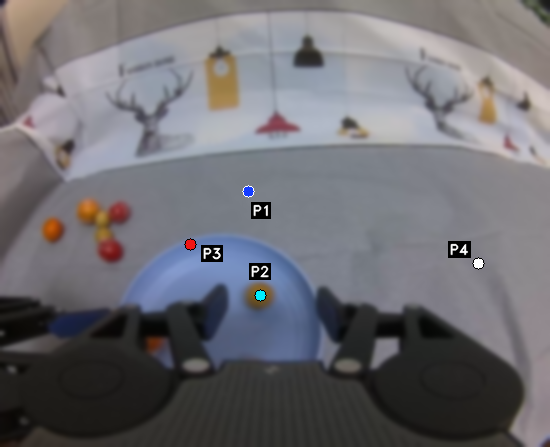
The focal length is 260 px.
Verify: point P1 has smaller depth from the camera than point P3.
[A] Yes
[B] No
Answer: [B] No
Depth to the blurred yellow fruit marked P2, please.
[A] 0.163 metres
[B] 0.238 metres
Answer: [B] 0.238 metres
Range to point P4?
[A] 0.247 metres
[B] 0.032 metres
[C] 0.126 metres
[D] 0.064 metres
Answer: [A] 0.247 metres
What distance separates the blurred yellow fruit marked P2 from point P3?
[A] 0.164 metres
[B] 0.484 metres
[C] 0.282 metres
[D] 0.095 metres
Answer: [D] 0.095 metres
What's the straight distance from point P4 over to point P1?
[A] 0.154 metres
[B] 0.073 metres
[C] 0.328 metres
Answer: [C] 0.328 metres
